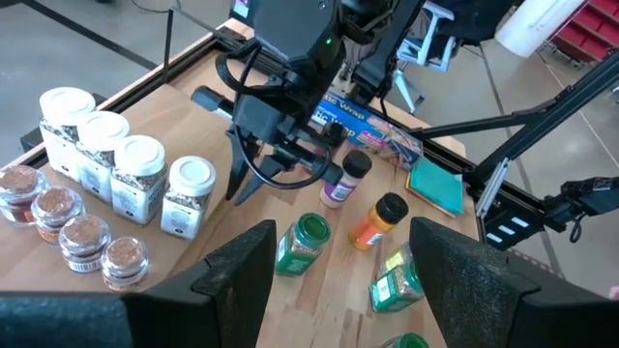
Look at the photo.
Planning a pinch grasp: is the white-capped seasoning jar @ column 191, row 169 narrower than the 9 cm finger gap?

yes

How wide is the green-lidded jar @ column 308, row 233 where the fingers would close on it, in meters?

For the green-lidded jar @ column 308, row 233, the width is 0.050 m.

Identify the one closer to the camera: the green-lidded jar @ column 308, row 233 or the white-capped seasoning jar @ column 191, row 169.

Weighing the green-lidded jar @ column 308, row 233 against the white-capped seasoning jar @ column 191, row 169 for camera distance, the nearer is the white-capped seasoning jar.

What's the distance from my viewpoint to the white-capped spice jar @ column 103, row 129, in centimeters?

In camera coordinates, the white-capped spice jar @ column 103, row 129 has a depth of 30.9 cm.

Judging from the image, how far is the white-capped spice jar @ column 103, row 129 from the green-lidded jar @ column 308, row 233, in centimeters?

The straight-line distance between the white-capped spice jar @ column 103, row 129 and the green-lidded jar @ column 308, row 233 is 24.6 cm.

